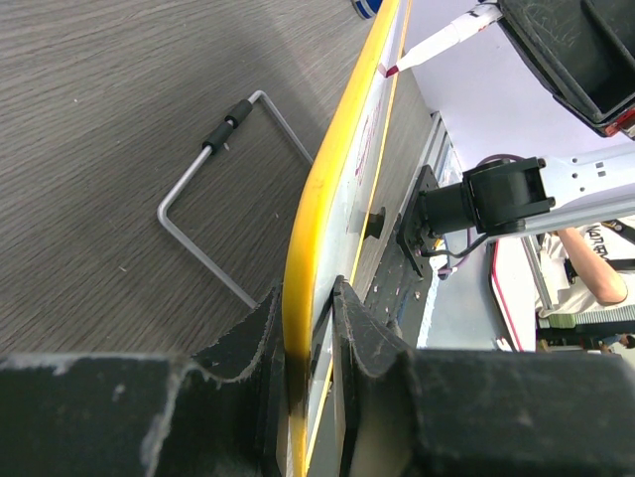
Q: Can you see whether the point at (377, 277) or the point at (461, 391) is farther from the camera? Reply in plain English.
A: The point at (377, 277) is further away.
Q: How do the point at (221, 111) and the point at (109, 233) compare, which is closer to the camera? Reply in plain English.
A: The point at (109, 233).
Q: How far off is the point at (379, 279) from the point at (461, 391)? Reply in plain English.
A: It comes to 0.379m.
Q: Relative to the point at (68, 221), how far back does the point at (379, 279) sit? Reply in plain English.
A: The point at (379, 279) is 0.236m farther back.
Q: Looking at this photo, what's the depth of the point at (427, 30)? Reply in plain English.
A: I'd estimate 0.661m.
